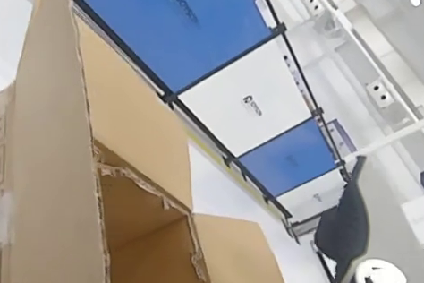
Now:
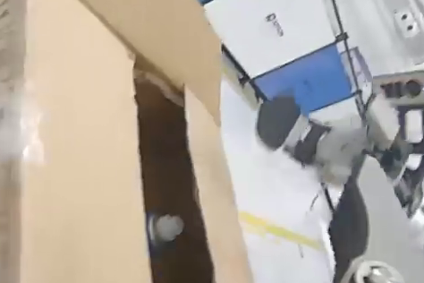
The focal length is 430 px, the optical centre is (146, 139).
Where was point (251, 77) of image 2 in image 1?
[236, 156]
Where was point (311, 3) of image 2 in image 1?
[285, 83]
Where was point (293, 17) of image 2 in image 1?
[269, 97]
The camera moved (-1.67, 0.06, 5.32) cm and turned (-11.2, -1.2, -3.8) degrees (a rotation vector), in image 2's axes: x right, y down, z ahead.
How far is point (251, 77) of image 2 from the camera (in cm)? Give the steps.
Match in image 1: (236, 156)
Lens distortion: small
Corrected for the turn = (236, 156) rotated by (11.2, 1.2, 3.8) degrees = (248, 78)
Parallax in x = 248 - 251 = -3 px, too small to triangulate
Depth by eye: about 435.4 cm
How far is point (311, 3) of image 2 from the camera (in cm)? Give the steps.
Match in image 1: (285, 83)
Lens distortion: small
Corrected for the turn = (285, 83) rotated by (11.2, 1.2, 3.8) degrees = (308, 4)
Parallax in x = 308 - 311 = -3 px, too small to triangulate
Depth by eye: about 347.9 cm
